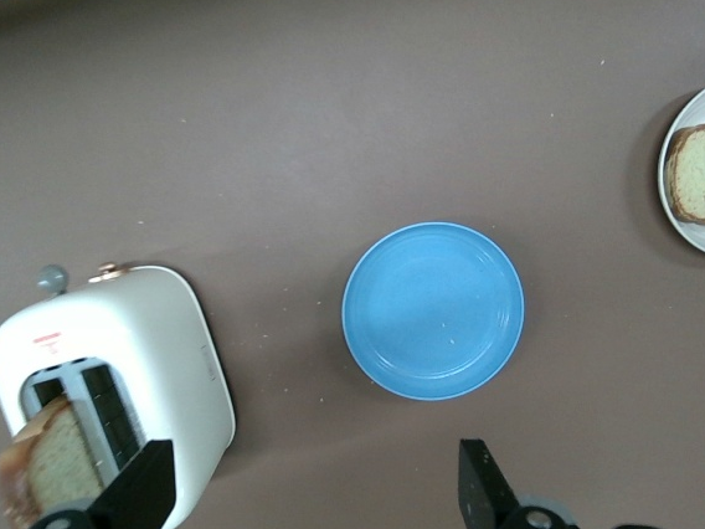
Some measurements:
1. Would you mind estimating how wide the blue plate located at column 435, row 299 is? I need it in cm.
About 19.7 cm.
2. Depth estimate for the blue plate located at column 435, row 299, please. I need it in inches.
About 21.1 in.
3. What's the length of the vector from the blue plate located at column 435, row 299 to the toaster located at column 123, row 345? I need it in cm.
About 31.7 cm.
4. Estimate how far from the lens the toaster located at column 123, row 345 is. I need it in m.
About 0.385 m.
